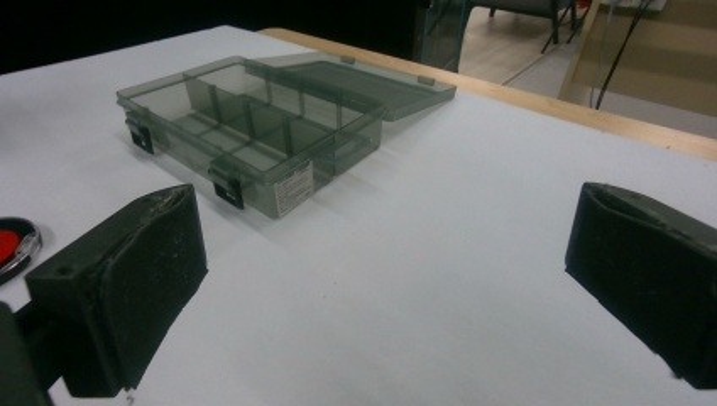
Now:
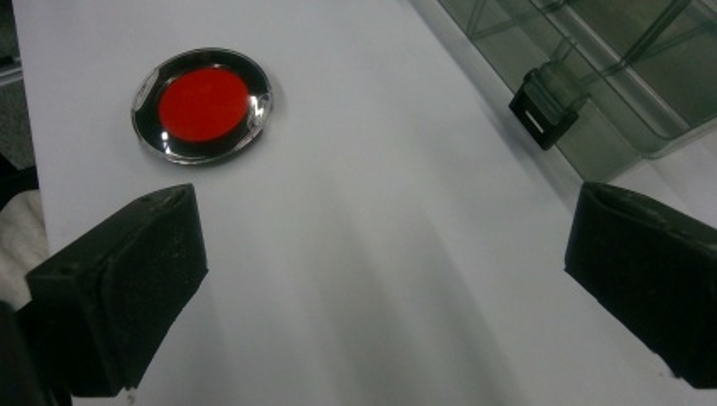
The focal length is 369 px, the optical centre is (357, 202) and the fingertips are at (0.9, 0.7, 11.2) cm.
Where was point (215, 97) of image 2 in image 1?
out of view
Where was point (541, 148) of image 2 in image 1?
[240, 209]
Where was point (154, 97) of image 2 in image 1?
out of view
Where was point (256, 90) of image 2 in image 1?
[24, 233]
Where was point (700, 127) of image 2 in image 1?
[300, 155]
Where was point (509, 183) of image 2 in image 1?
[222, 233]
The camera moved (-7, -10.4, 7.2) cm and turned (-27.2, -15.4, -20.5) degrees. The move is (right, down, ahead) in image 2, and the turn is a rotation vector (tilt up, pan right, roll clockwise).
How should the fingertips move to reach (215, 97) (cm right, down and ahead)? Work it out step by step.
Same point in image 1: out of view, so can't triangulate
Estimated depth: about 16.5 cm
Right of the camera = (x - centre x) * depth / focal length = (215 - 357) * 16.5 / 369 = -6.3 cm
Down from the camera = (y - centre y) * depth / focal length = (97 - 202) * 16.5 / 369 = -4.7 cm
Offset = (right, down, depth) - fingertips = (-6.3, -4.7, 16.5) - (0.9, 0.7, 11.2) = (-7.2, -5.4, 5.3) cm
Between the fingers? no
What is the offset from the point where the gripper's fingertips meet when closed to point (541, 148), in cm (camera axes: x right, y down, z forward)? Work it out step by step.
Same point in image 1: (240, 209)
Lens distortion: small
Without the rotation = (240, 209) rotated by (27.2, 15.4, 20.5) degrees = (373, -1)
Disparity in x = 373 - 541 = -168 px
Pixels from centre = 373 - 357 = 16 px
Depth = (focal length * move right - pixels from centre * move ahead) / disparity = (369 * (-7) - 16 * 7.2) / (-168) = (-2583 - 115.2) / (-168) = -2698.2 / (-168) = 16.1 cm
Right of the camera = (x - centre x) * depth / focal length = (541 - 357) * 16.1 / 369 = 8.0 cm
Down from the camera = (y - centre y) * depth / focal length = (148 - 202) * 16.1 / 369 = -2.4 cm
Offset = (right, down, depth) - fingertips = (8.0, -2.4, 16.1) - (0.9, 0.7, 11.2) = (7.1, -3.1, 4.9) cm
Between the fingers? no
